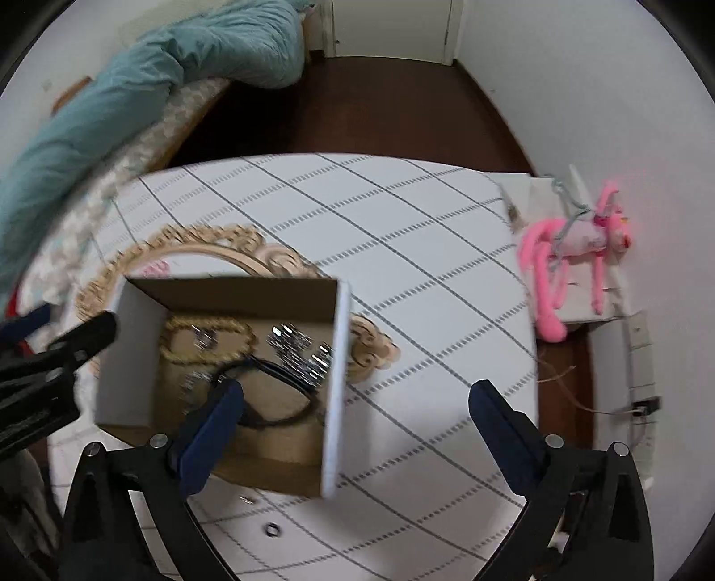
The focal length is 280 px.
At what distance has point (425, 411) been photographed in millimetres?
192

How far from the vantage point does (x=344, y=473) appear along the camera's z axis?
0.175 metres

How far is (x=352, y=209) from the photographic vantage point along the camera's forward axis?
0.855 feet

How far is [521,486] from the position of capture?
0.190 feet

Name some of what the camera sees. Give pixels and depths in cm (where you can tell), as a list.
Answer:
- box (223, 294): 17.8 cm
- necklace (233, 322)
- small ring (271, 530)
- black band (277, 371)
- pink plush toy (581, 241): 46.9 cm

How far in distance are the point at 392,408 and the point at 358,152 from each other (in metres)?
0.982

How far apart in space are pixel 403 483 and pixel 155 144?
26.21 inches

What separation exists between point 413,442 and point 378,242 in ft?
0.565

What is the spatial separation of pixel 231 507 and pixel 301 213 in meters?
0.276

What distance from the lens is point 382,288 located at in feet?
0.751

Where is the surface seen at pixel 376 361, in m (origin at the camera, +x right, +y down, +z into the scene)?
(0.016, 0.044, 0.207)

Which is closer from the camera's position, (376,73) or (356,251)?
(356,251)

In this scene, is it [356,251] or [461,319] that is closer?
[461,319]

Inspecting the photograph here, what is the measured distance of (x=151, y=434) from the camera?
0.537ft

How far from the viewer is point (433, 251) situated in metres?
0.242

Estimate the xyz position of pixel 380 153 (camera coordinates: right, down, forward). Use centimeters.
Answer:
(9.3, -56.5, 92.7)

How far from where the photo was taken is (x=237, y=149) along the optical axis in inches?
37.83

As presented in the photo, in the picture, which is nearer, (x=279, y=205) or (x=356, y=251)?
(x=356, y=251)
